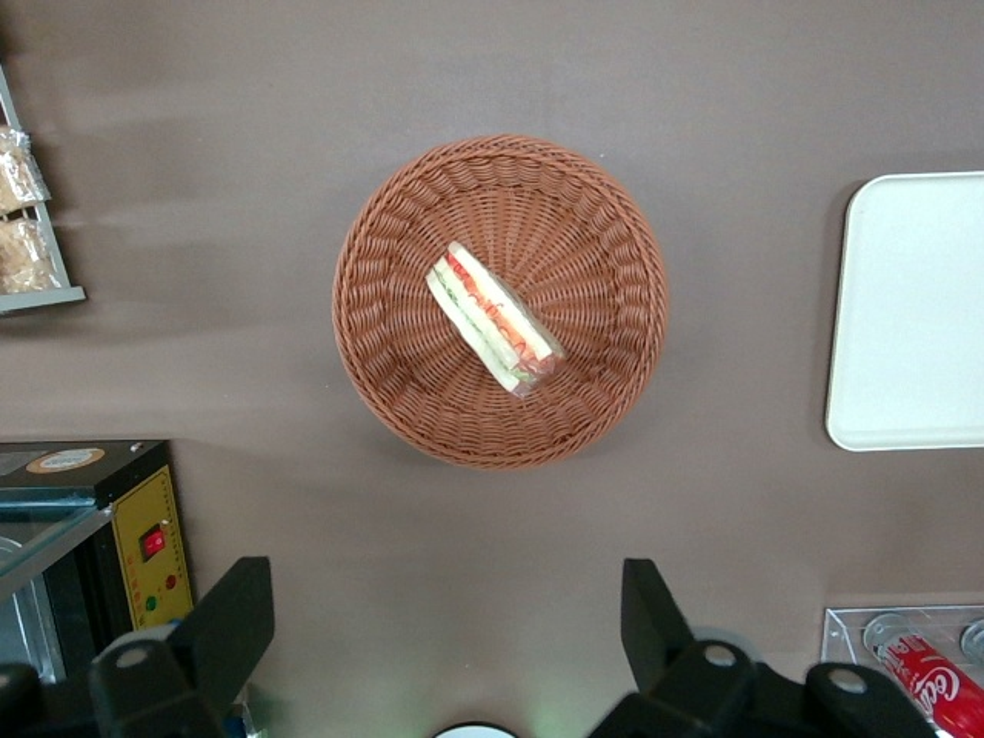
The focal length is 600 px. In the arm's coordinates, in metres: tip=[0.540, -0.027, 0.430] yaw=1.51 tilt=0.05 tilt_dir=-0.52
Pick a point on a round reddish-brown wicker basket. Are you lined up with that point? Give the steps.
Round reddish-brown wicker basket: at (408, 231)
Going straight down, the gripper lands at: (488, 357)
Offset right in the picture ≈ -0.075 m
Offset up in the picture ≈ 0.101 m
Picture right, in the arm's axes = (cos(yaw), sin(yaw)) = (cos(1.51), sin(1.51)) = (0.061, 0.998)
Picture up, in the arm's axes = (-sin(yaw), cos(yaw)) = (-0.998, 0.061)
Move = offset right × picture right + offset up × picture up = -0.075 × (0.061, 0.998) + 0.101 × (-0.998, 0.061) = (-0.105, -0.069) m
New position = tip + move = (0.540, -0.027) + (-0.105, -0.069) = (0.435, -0.096) m
Length of the move = √((-0.105)² + (-0.069)²) = 0.126 m
Lined up (within 0.02 m)? 0.126 ≥ 0.02, so no
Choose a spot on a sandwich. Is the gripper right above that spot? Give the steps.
Sandwich: at (492, 322)
Going straight down, the gripper lands at: (488, 357)
Offset right in the picture ≈ 0.003 m
Offset up in the picture ≈ 0.026 m
Picture right, in the arm's axes = (cos(yaw), sin(yaw)) = (cos(1.51), sin(1.51)) = (0.061, 0.998)
Picture up, in the arm's axes = (-sin(yaw), cos(yaw)) = (-0.998, 0.061)
Move = offset right × picture right + offset up × picture up = 0.003 × (0.061, 0.998) + 0.026 × (-0.998, 0.061) = (-0.026, 0.005) m
New position = tip + move = (0.540, -0.027) + (-0.026, 0.005) = (0.514, -0.022) m
Length of the move = √((-0.026)² + 0.005²) = 0.026 m
Lined up (within 0.02 m)? 0.026 ≥ 0.02, so no
